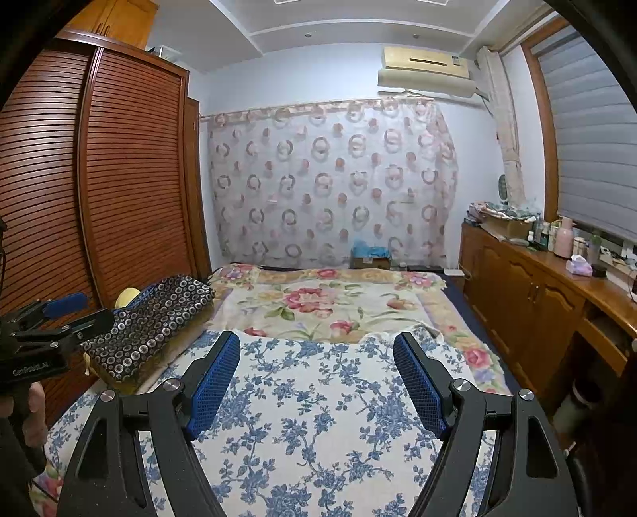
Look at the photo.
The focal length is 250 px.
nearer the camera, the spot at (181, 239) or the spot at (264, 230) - the spot at (181, 239)
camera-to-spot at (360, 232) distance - 213 cm
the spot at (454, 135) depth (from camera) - 167 cm
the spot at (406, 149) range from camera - 181 cm
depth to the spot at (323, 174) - 204 cm
